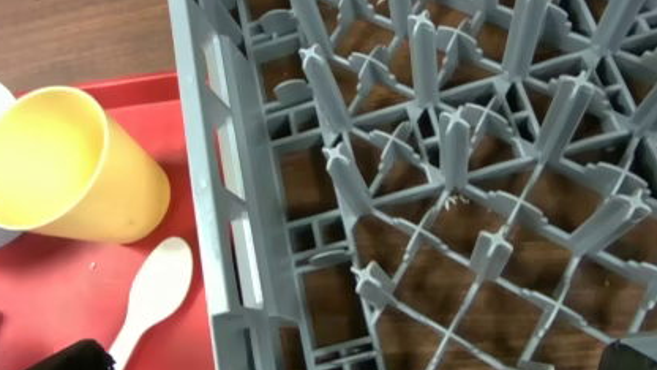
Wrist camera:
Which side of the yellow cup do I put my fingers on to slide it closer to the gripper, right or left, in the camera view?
Left.
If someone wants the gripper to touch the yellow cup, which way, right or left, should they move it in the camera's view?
Left.
